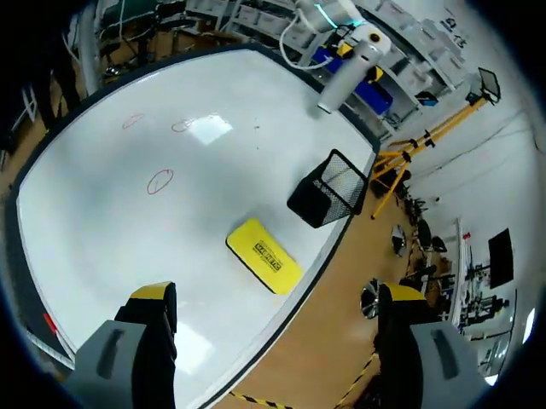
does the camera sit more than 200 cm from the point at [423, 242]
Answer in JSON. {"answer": false}
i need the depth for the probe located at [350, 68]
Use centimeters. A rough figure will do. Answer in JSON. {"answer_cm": 24}
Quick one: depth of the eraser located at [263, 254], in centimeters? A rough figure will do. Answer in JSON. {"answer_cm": 23}
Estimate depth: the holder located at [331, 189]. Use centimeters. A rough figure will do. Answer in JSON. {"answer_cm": 21}
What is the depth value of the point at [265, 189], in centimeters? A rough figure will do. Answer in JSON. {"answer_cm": 29}
